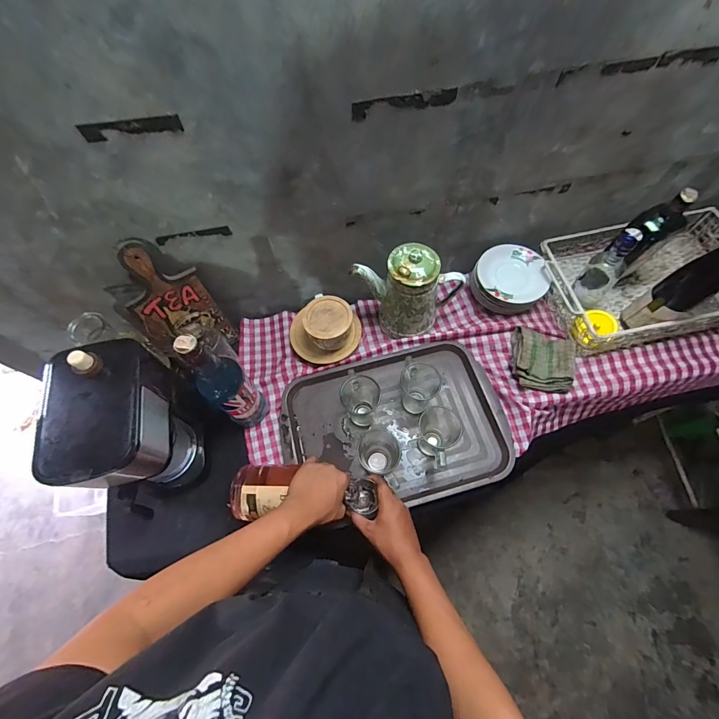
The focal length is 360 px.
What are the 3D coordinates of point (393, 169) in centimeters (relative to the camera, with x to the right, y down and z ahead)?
(5.6, -30.9, 57.6)

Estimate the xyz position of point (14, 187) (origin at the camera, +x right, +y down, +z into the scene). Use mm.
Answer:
(-478, -237, 492)

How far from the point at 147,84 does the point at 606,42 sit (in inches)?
23.16

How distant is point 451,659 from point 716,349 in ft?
2.595

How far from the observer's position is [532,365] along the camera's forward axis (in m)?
0.706

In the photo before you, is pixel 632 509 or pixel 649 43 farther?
pixel 632 509

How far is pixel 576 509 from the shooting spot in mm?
1315

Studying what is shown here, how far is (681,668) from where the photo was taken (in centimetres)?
114.3

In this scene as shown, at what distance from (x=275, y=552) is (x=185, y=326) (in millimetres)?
482

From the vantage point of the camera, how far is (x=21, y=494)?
138.0 centimetres

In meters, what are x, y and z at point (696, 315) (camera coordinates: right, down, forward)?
(0.660, -0.087, 0.695)

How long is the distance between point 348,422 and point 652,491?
1368 mm

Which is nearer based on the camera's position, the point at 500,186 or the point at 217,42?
the point at 217,42

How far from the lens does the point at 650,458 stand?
138.1 cm

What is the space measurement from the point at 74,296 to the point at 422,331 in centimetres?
70.5

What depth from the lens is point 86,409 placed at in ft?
1.605

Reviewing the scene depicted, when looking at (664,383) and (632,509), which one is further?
(632,509)

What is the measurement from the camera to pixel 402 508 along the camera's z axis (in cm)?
57.2

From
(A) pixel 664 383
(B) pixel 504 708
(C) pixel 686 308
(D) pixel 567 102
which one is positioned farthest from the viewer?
(A) pixel 664 383

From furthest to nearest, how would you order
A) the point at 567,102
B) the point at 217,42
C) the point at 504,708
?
the point at 567,102 → the point at 217,42 → the point at 504,708

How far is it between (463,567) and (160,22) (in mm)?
1514

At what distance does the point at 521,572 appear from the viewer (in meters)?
1.247

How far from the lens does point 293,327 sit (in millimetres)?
802
